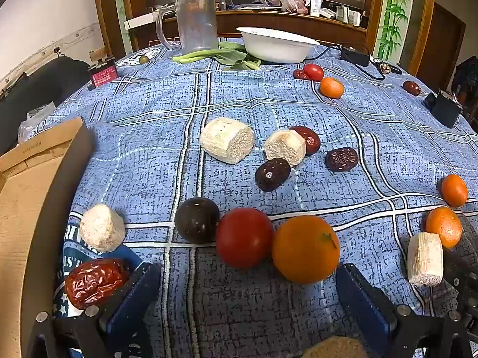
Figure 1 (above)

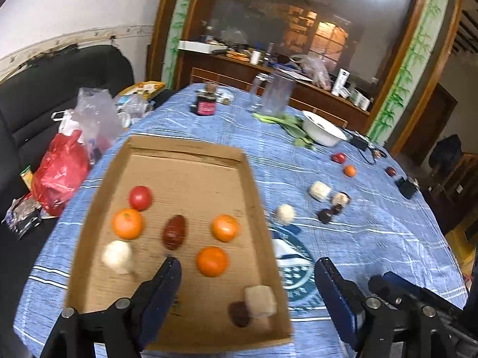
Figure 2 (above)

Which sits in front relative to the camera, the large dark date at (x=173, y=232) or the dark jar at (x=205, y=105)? The nearer one is the large dark date.
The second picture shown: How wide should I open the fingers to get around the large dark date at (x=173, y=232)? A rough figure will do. Around 0.03 m across.
